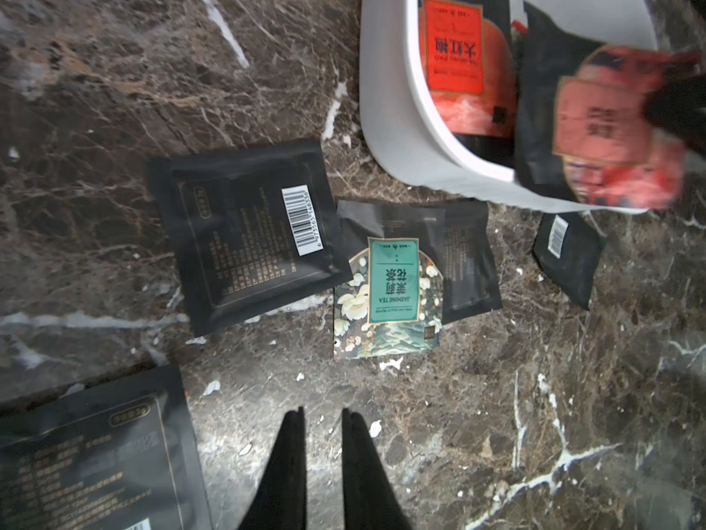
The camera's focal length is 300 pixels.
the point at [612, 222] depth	13.3 in
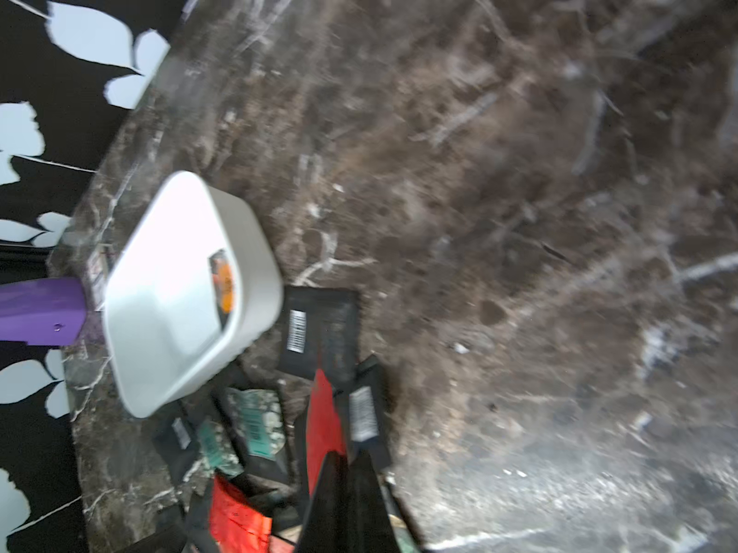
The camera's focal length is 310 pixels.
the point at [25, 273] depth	24.2 in
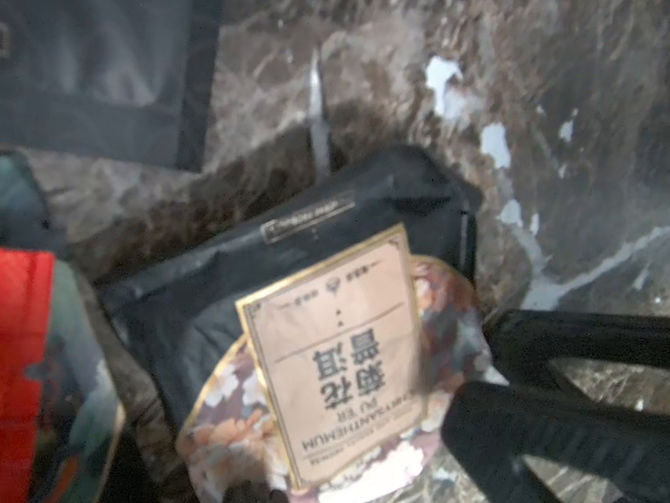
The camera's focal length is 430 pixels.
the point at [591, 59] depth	5.1 in
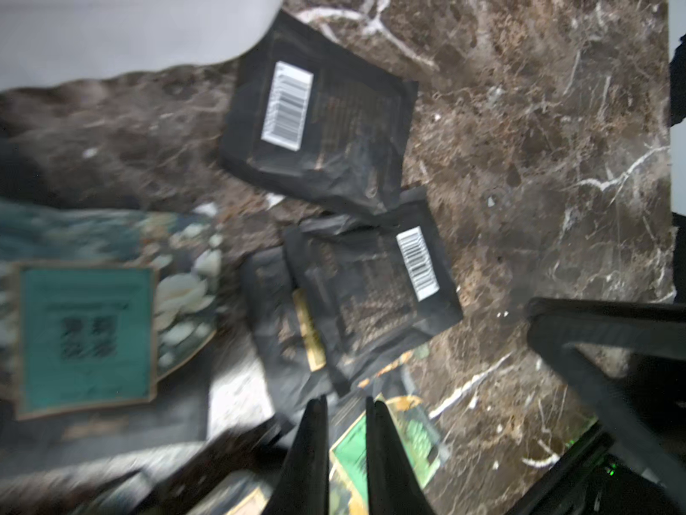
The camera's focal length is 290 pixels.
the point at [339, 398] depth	6.1 in
